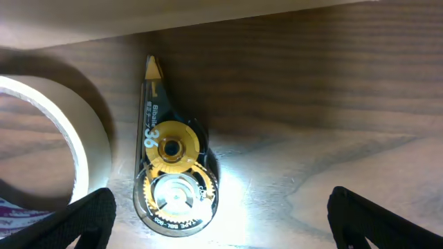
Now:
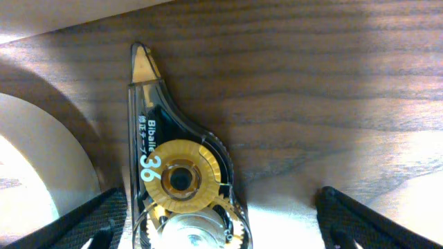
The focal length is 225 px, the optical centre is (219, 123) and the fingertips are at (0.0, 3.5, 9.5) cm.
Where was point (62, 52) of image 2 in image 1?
[95, 55]
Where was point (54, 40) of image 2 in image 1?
[91, 47]
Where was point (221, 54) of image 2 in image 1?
[208, 65]
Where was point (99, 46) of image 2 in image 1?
[122, 53]
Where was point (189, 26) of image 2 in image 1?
[188, 45]
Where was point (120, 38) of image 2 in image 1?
[138, 49]
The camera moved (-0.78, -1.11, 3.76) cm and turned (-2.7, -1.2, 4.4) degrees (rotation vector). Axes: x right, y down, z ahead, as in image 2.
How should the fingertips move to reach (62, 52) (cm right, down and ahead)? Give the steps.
Same point in image 1: (95, 55)
Lens distortion: small
Corrected for the turn = (95, 55) rotated by (2.7, 1.2, -4.4) degrees = (94, 54)
Disparity in x = 94 - 62 = 32 px
Pixels from centre = 94 - 219 = -125 px
Depth = (focal length * move right - pixels from centre * move ahead) / disparity = (225 * (-0.78) - (-125) * 3.76) / 32 = (-175.5 - (-470)) / 32 = 294.5 / 32 = 9.2 cm
Right of the camera = (x - centre x) * depth / focal length = (62 - 219) * 9.2 / 225 = -6.4 cm
Down from the camera = (y - centre y) * depth / focal length = (52 - 123) * 9.2 / 225 = -2.9 cm
Offset = (right, down, depth) - fingertips = (-6.4, -2.9, 9.2) - (0.0, 3.5, 9.5) = (-6.4, -6.4, -0.3) cm
Between the fingers? no
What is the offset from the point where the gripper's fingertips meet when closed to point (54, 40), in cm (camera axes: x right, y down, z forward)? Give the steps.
Same point in image 1: (91, 47)
Lens distortion: small
Corrected for the turn = (91, 47) rotated by (2.7, 1.2, -4.4) degrees = (89, 46)
Disparity in x = 89 - 54 = 35 px
Pixels from centre = 89 - 219 = -130 px
Depth = (focal length * move right - pixels from centre * move ahead) / disparity = (225 * (-0.78) - (-130) * 3.76) / 35 = (-175.5 - (-488.8)) / 35 = 313.3 / 35 = 9.0 cm
Right of the camera = (x - centre x) * depth / focal length = (54 - 219) * 9.0 / 225 = -6.6 cm
Down from the camera = (y - centre y) * depth / focal length = (40 - 123) * 9.0 / 225 = -3.3 cm
Offset = (right, down, depth) - fingertips = (-6.6, -3.3, 9.0) - (0.0, 3.5, 9.5) = (-6.6, -6.8, -0.5) cm
Between the fingers? no
